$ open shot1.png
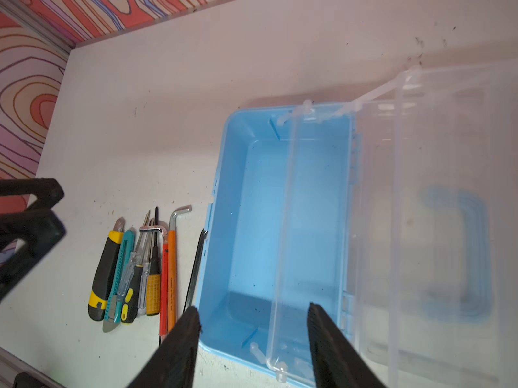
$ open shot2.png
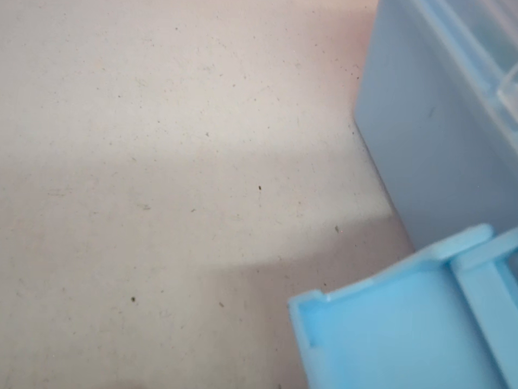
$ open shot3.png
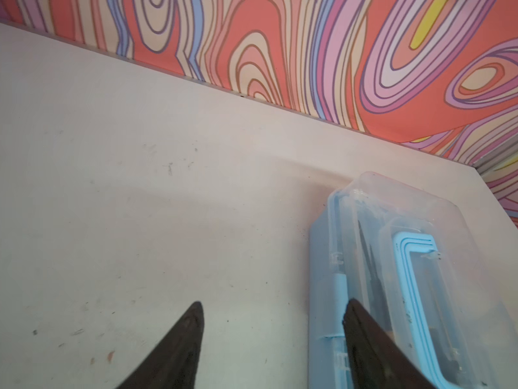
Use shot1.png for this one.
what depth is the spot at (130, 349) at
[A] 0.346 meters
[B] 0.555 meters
[A]

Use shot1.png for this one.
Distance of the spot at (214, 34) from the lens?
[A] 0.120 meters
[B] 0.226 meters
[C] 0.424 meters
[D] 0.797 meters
[C]

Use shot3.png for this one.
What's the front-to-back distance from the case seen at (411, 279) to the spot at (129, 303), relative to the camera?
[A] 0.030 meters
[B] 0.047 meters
[B]

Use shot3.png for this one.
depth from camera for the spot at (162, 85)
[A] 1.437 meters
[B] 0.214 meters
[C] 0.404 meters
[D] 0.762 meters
[C]

